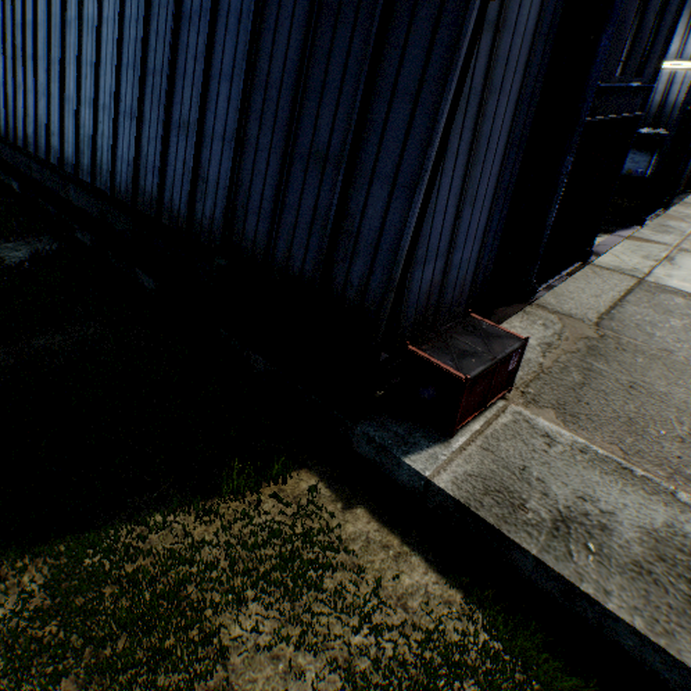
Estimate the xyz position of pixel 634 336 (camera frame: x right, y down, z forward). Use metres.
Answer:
(6.67, -0.26, 10.97)

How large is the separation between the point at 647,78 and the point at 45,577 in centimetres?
1658

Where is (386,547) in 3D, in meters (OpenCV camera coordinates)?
(0.54, 2.82, 6.52)

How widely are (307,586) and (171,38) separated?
10.9 metres

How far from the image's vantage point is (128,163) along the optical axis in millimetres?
11438

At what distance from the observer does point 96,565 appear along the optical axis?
5635 millimetres

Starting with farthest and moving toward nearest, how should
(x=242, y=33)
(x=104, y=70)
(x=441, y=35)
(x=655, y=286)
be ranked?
(x=655, y=286)
(x=104, y=70)
(x=242, y=33)
(x=441, y=35)

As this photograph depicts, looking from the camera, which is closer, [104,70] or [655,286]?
[104,70]

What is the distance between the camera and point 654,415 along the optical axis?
8532mm

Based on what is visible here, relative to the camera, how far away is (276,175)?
25.8 feet

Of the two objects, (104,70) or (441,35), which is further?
(104,70)

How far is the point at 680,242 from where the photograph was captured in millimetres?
17533

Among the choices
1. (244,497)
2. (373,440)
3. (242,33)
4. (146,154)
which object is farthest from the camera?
(146,154)

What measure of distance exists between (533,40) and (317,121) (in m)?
3.74

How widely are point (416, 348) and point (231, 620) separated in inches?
181

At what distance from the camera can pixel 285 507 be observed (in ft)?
22.5

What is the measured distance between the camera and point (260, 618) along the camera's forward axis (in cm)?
554

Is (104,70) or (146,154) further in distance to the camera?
(104,70)

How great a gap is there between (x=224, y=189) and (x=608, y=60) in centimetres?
849

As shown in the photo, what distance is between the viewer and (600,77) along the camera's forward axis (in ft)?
31.1

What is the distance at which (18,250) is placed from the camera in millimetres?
13773

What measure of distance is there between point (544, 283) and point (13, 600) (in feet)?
43.3

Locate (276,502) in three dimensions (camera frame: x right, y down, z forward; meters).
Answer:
(-1.09, 2.39, 6.90)
